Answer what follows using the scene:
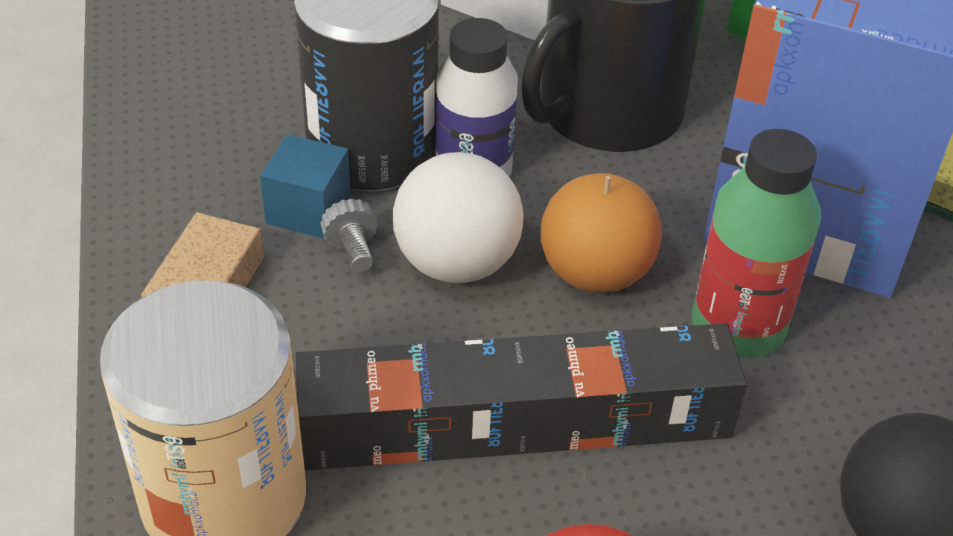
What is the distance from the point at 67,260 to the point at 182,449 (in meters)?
1.319

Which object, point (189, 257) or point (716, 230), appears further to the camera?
point (189, 257)

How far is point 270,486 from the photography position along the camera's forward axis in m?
0.564

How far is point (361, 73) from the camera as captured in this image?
68.9cm

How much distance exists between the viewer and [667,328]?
2.088 feet

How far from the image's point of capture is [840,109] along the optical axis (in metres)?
0.642

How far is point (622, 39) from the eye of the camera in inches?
28.57

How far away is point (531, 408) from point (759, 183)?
0.144m

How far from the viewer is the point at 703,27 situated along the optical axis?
0.867 m

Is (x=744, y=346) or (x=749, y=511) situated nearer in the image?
(x=749, y=511)

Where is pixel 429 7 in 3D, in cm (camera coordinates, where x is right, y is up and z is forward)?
(-2.4, 13.2, 69.2)

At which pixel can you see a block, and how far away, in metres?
[304, 184], 0.707 metres

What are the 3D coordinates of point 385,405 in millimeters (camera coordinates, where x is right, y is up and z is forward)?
(-40, -61, 601)

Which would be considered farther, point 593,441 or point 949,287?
point 949,287

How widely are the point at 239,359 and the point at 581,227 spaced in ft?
0.685

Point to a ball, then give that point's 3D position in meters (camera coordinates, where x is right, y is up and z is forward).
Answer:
(458, 217), at (-0.009, 0.024, 0.662)

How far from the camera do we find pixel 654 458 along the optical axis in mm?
637

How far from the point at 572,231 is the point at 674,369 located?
0.306 ft

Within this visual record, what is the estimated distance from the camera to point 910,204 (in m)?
0.664
